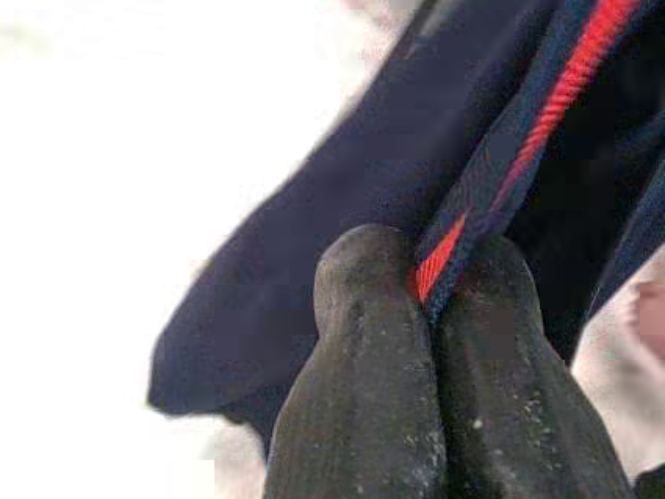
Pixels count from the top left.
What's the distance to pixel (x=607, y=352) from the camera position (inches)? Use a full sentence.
The distance from the camera to pixel (x=607, y=352) is 34.2 inches.
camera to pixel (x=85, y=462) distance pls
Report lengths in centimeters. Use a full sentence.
The range from the camera to pixel (x=85, y=462) is 61.9 centimeters.
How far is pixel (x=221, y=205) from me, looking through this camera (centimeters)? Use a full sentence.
Looking through the camera, pixel (x=221, y=205) is about 80.3 centimeters away.
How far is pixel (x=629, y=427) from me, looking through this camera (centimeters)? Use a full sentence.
Pixel (x=629, y=427) appears at a camera distance of 81.6 centimeters.
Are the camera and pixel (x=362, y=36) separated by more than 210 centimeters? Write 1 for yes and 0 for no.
0
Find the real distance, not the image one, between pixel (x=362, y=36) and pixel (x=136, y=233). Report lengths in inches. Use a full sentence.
Taking depth into account, pixel (x=362, y=36) and pixel (x=136, y=233) are 20.5 inches apart.
